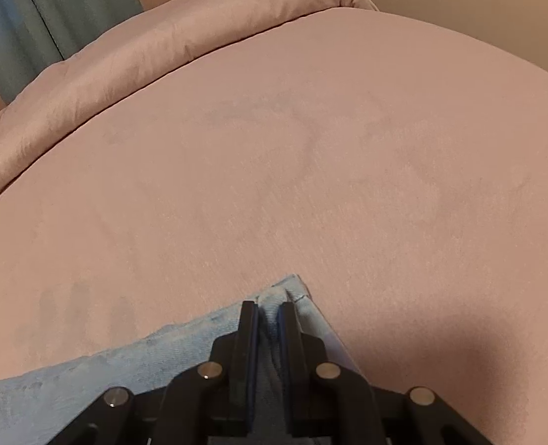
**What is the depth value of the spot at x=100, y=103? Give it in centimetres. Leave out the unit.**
45

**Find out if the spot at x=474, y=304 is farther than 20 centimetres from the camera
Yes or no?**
No.

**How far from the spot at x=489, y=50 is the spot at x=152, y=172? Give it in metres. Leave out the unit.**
0.40

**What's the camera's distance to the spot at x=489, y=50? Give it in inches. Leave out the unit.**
10

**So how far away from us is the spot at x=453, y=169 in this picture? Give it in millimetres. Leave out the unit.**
161

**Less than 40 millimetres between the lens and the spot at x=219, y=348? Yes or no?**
No.

